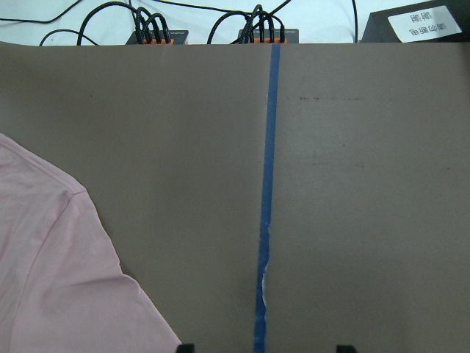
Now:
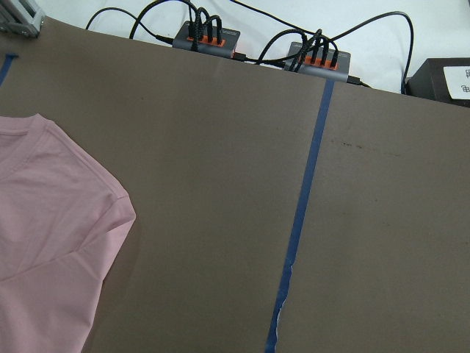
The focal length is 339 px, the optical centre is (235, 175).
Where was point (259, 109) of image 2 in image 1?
[210, 83]
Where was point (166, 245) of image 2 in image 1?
[131, 232]
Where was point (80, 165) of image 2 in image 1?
[33, 170]
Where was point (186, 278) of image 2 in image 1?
[157, 262]
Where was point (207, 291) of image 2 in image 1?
[181, 271]
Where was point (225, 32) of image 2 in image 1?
[173, 33]
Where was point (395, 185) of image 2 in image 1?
[360, 127]
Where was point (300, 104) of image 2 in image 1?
[250, 70]
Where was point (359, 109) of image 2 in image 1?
[310, 64]
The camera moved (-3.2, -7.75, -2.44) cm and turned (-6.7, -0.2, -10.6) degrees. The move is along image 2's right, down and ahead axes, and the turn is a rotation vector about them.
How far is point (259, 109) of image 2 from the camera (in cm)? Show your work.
In image 1: (210, 83)
Lens distortion: small
With the camera's turn undone = (210, 83) rotated by (6.7, 0.2, 10.6) degrees = (232, 36)
Parallax in y = 36 - 109 = -73 px
Pixels from centre = 36 - 175 = -139 px
Depth = (focal length * move down - pixels from centre * move ahead) / parallax = (339 * (-7.75) - (-139) * (-2.44)) / (-73) = (-2627.25 - 339.16) / (-73) = -2966.41 / (-73) = 40.6 cm
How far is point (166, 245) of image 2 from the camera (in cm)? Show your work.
In image 1: (131, 232)
Lens distortion: small
With the camera's turn undone = (131, 232) rotated by (6.7, 0.2, 10.6) degrees = (128, 172)
Parallax in y = 172 - 245 = -73 px
Pixels from centre = 172 - 175 = -3 px
Depth = (focal length * move down - pixels from centre * move ahead) / parallax = (339 * (-7.75) - (-3) * (-2.44)) / (-73) = (-2627.25 - 7.32) / (-73) = -2634.57 / (-73) = 36.1 cm
